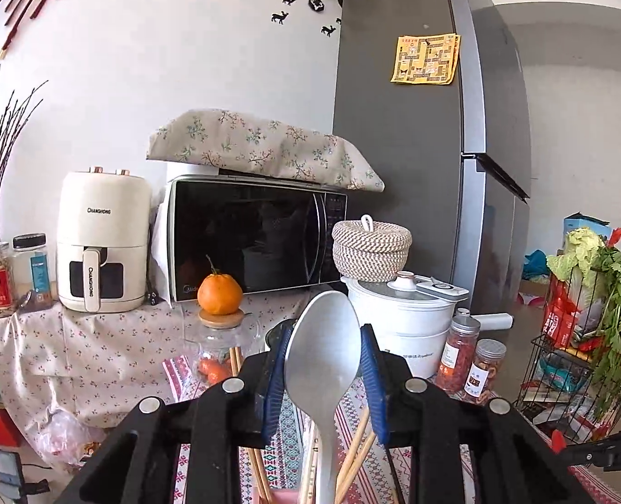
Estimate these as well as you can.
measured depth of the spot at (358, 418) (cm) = 39.3
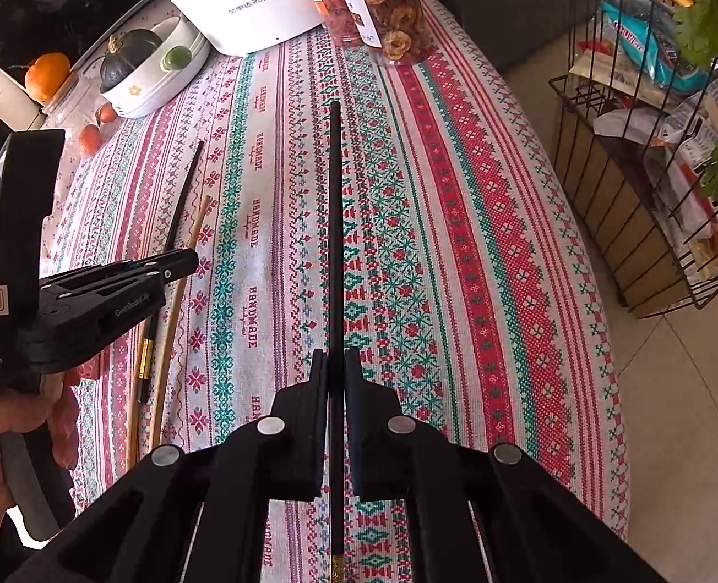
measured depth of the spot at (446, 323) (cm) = 17.3
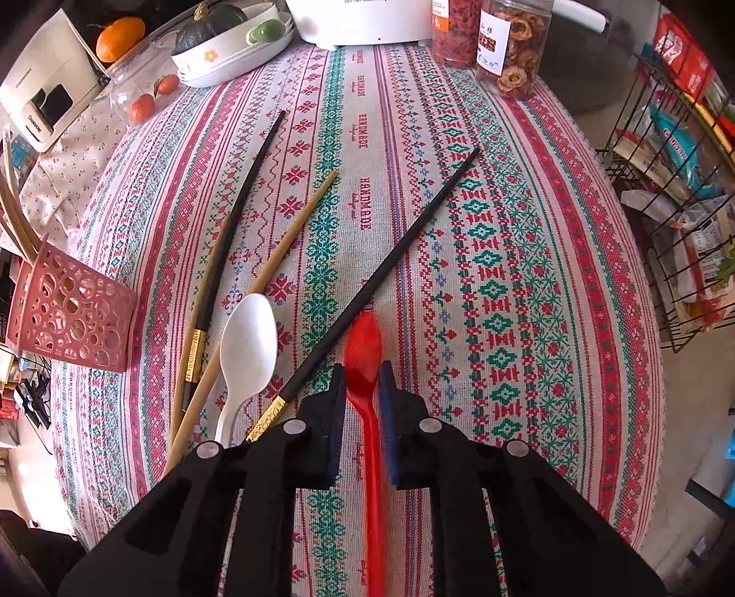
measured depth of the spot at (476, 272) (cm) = 14.2
